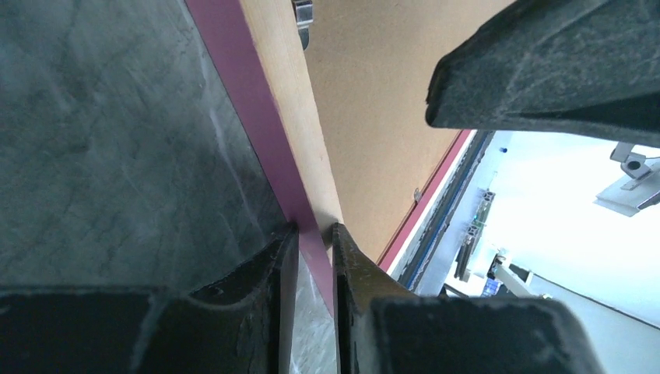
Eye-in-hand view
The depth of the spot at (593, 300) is 238.8 cm.
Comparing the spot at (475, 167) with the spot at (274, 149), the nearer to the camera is the spot at (274, 149).
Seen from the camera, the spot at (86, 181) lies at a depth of 7.5 cm.
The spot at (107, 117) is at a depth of 7.4 cm.
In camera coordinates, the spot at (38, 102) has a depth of 6.3 cm.
